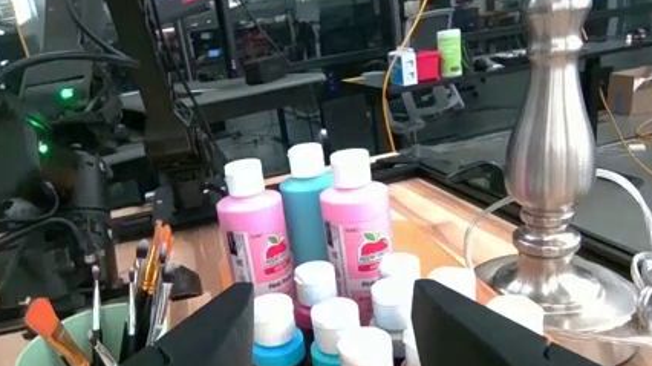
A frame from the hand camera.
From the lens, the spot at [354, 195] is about 35 centimetres away.
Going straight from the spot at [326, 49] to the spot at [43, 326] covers 362 centimetres.
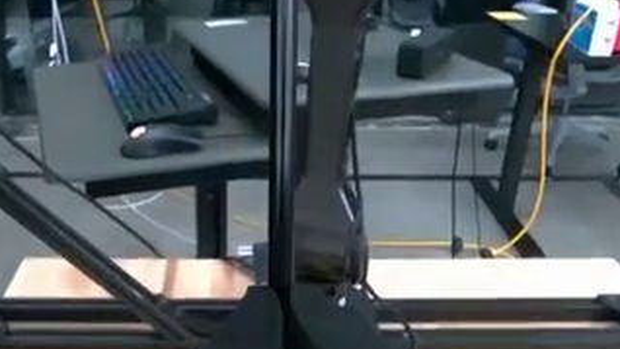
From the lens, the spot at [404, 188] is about 308 centimetres away.
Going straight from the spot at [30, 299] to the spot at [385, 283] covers 42 centimetres.
